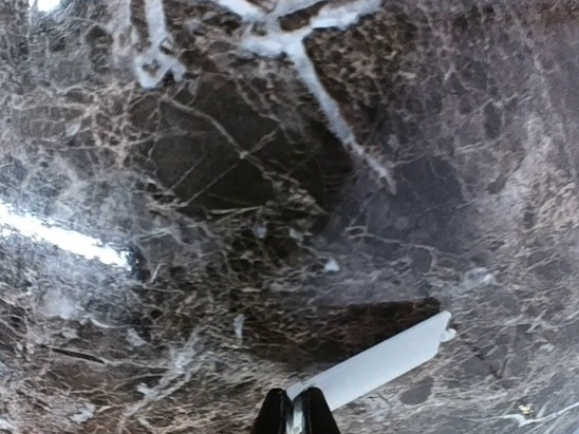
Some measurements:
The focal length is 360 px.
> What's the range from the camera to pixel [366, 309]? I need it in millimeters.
106mm.
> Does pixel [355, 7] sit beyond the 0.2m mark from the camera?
No.
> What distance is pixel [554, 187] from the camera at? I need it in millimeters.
105mm.
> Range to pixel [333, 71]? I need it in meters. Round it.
0.08m.
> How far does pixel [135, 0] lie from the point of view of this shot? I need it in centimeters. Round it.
6cm.
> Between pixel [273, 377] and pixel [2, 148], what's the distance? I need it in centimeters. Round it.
10cm.
